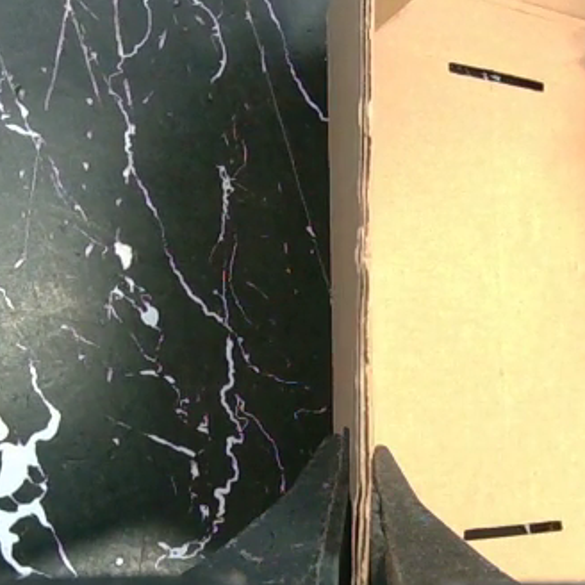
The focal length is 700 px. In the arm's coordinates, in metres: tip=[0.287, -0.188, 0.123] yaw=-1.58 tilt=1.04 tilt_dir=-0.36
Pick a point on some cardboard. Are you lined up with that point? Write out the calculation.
Cardboard: at (512, 291)
Going straight down, the gripper lands at: (206, 444)
Offset right in the picture ≈ 0.134 m
Offset up in the picture ≈ 0.067 m
Picture right, in the arm's axes = (cos(yaw), sin(yaw)) = (cos(-1.58), sin(-1.58)) = (-0.009, -1.000)
Picture up, in the arm's axes = (-sin(yaw), cos(yaw)) = (1.000, -0.009)
Move = offset right × picture right + offset up × picture up = 0.134 × (-0.009, -1.000) + 0.067 × (1.000, -0.009) = (0.066, -0.135) m
New position = tip + move = (0.287, -0.188) + (0.066, -0.135) = (0.353, -0.323) m
Length of the move = √(0.066² + (-0.135)²) = 0.150 m
Lined up (within 0.02 m)? 0.150 ≥ 0.02, so no
